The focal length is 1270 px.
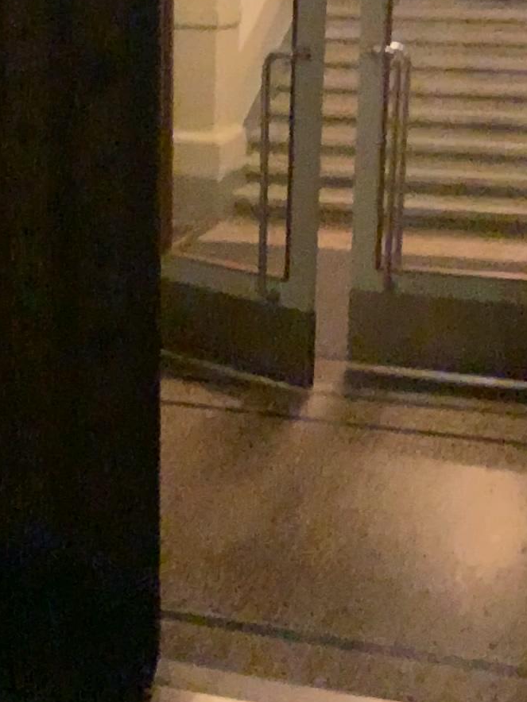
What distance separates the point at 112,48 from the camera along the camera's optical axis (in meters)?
2.46

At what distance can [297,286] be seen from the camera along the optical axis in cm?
485

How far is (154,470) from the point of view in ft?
9.90

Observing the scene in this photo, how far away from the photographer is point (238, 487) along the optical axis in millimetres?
3959

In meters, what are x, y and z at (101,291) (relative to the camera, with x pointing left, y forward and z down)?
(0.34, 2.64, -0.12)

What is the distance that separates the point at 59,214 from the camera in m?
2.59

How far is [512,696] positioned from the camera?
2.90 m

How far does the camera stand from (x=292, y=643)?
10.2 feet

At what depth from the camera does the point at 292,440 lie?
4347 millimetres

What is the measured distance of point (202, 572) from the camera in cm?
343
